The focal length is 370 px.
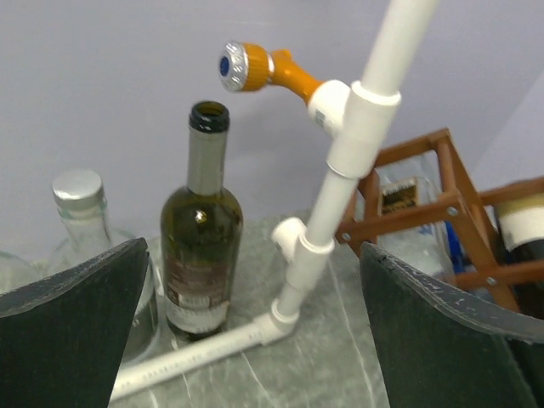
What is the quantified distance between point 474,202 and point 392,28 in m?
0.314

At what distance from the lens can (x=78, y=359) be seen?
0.313ft

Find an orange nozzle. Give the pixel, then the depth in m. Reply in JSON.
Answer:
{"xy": [257, 68], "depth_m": 0.284}

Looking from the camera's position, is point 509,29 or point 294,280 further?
point 509,29

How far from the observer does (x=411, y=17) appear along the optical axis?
8.21 inches

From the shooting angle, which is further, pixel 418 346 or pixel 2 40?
pixel 2 40

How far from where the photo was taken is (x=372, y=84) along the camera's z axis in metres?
0.235

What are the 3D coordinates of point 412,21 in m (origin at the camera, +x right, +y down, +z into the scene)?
(0.081, -0.105, 0.210)

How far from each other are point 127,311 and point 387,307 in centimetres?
8.9

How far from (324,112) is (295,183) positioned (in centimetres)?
31.6

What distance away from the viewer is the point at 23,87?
0.343 m

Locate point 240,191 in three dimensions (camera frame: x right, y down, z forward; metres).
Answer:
(-0.047, -0.018, 0.546)

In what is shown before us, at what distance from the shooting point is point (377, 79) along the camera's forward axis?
232 mm

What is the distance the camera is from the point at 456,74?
559 millimetres

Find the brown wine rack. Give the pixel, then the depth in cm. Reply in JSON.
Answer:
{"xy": [452, 200], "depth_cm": 32.8}

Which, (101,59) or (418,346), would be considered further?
(101,59)

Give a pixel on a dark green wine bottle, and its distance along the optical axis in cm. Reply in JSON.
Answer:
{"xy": [201, 238], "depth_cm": 30.7}

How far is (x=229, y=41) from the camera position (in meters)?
0.390

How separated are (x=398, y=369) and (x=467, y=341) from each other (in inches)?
1.66

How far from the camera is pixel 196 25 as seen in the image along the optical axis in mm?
366
